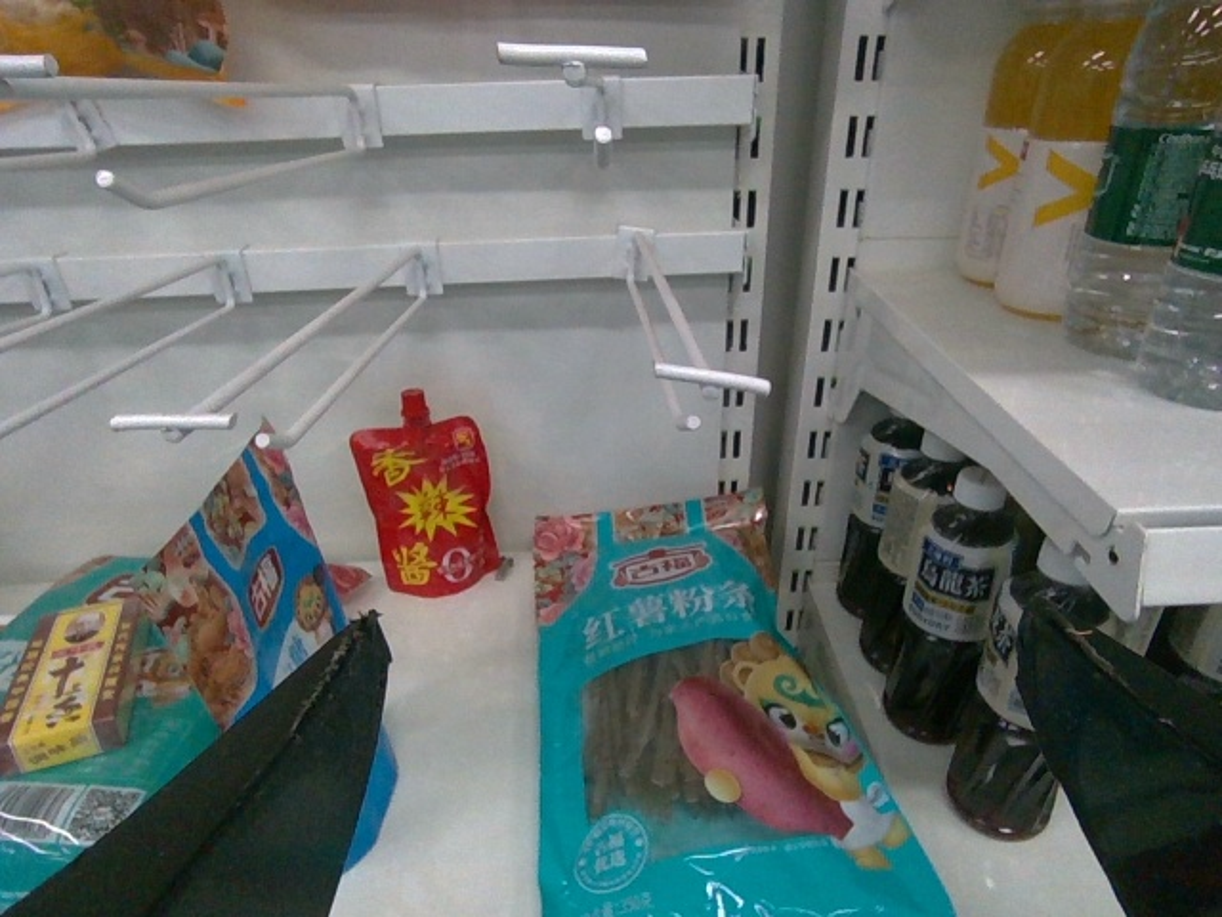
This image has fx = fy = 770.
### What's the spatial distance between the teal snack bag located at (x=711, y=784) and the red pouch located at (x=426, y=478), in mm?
about 316 millimeters

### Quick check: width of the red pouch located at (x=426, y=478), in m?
about 0.094 meters

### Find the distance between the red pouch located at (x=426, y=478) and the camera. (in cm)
about 59.5 centimeters

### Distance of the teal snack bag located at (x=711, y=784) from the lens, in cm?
about 41.8 centimeters

